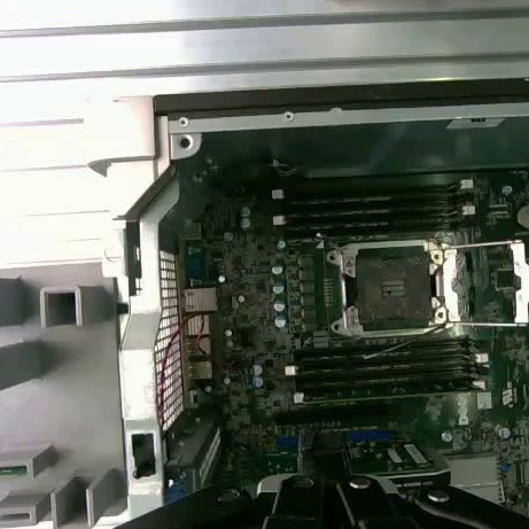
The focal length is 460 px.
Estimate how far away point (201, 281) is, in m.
0.356
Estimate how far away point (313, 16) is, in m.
0.392
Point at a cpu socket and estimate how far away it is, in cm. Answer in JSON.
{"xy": [404, 286], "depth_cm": 36.3}
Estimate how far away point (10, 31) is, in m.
0.386
